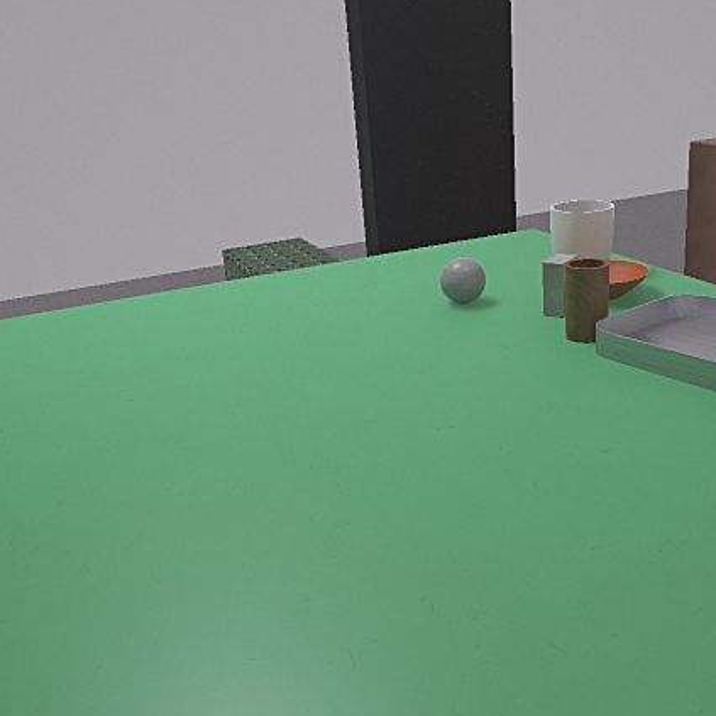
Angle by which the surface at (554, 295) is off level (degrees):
90
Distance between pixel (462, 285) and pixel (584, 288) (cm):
19.6
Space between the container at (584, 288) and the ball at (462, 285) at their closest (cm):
15.0
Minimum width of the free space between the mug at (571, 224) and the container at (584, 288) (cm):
19.7
